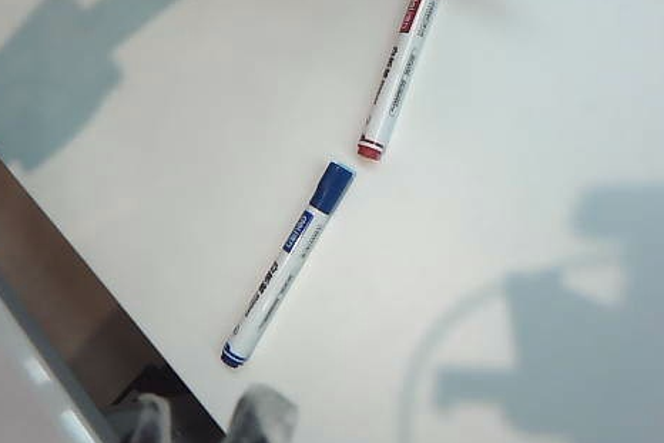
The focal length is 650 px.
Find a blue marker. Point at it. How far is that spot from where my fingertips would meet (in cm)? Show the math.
Where the fingertips would meet: pixel (202, 402), depth ~ 9.6 cm
Blue marker: pixel (332, 187), depth ~ 40.5 cm
Ahead = object depth - fingertip depth = 40.5 - 9.6 = 30.9 cm
Right of the fingertips ~ 5.2 cm
Down from the fingertips ~ -1.4 cm
Total distance = sqrt(ahead**2 + right**2 + down**2) = sqrt(30.9**2 + 5.2**2 + (-1.4)**2) = 31.4 cm
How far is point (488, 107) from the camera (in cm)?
39.4
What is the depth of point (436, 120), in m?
0.403
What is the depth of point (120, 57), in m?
0.492
